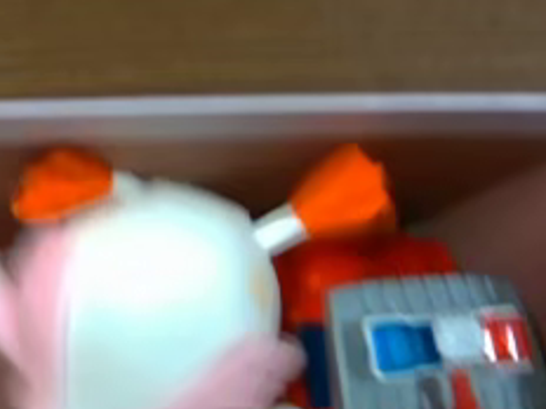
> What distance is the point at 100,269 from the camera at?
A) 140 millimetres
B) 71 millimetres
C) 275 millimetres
A
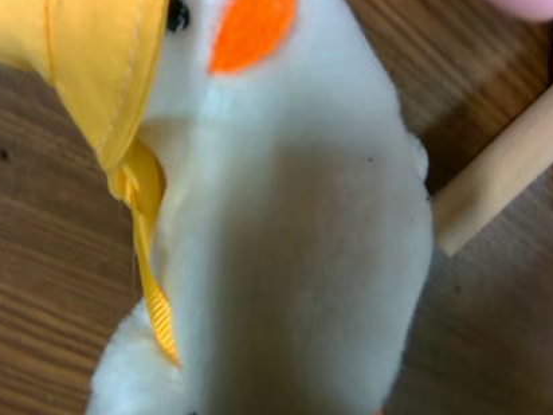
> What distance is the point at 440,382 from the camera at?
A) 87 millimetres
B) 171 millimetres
B
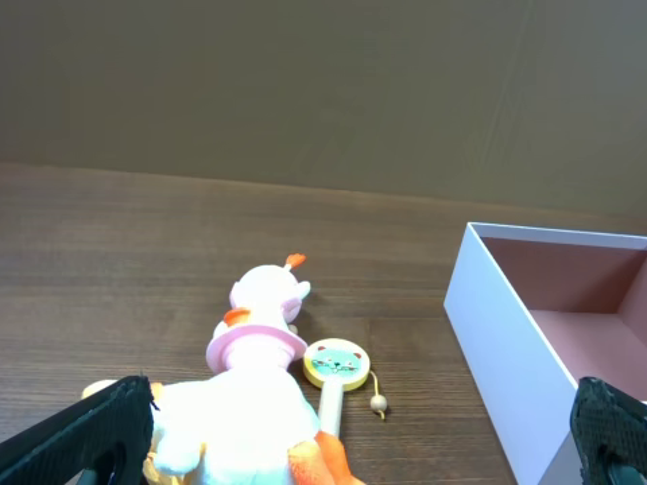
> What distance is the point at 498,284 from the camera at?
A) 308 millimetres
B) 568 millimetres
A
